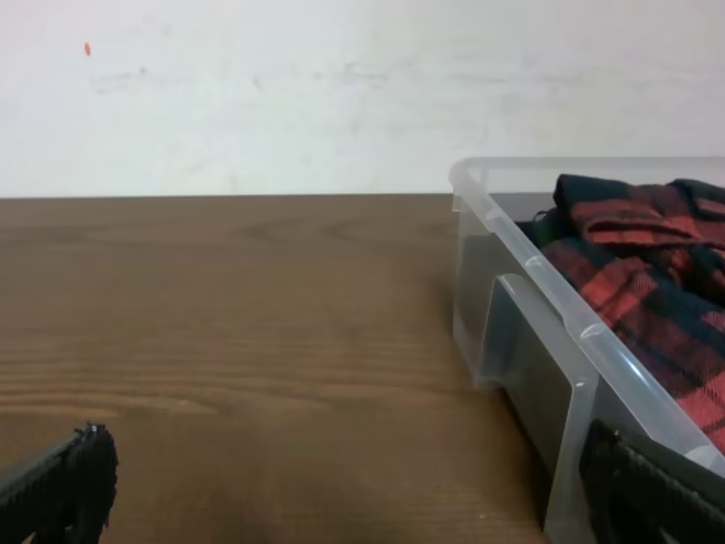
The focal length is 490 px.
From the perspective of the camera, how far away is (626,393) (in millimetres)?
157

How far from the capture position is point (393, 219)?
563 millimetres

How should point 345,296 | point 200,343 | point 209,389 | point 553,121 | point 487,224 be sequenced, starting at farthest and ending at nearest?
point 553,121 → point 345,296 → point 200,343 → point 209,389 → point 487,224

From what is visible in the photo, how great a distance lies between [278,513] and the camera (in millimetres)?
254

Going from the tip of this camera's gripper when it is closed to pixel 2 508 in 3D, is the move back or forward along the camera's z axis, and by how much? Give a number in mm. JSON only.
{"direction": "back", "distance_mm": 32}

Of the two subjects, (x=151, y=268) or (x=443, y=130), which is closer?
(x=151, y=268)

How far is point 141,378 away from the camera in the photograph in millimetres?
328

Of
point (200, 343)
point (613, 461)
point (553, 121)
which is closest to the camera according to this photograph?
point (613, 461)

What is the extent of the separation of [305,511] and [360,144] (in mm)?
439

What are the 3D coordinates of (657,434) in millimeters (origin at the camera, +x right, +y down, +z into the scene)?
(85, 47, 145)

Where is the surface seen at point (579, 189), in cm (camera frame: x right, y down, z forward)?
(12.2, -4.6, 28.2)

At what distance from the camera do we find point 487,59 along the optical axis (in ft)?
1.854

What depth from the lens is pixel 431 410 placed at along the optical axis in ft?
1.054

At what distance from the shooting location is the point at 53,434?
284mm

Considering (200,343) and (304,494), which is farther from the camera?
(200,343)

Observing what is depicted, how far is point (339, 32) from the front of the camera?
0.525 metres

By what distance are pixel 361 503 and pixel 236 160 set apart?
43.5 centimetres

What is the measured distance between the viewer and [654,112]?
0.632m

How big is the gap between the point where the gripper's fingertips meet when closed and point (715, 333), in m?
0.177

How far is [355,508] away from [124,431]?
14.7cm

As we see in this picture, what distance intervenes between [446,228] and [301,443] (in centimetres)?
32.7

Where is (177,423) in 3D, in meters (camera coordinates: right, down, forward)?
(-0.115, 0.094, 0.298)

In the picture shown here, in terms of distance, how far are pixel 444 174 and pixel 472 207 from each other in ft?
1.214

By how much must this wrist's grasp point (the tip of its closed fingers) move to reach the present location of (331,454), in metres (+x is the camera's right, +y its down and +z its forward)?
(-0.013, 0.073, 0.192)

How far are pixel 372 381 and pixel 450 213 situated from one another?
299 millimetres

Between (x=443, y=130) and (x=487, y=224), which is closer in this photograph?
(x=487, y=224)

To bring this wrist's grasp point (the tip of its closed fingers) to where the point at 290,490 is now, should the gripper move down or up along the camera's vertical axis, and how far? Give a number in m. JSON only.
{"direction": "down", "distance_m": 0.085}
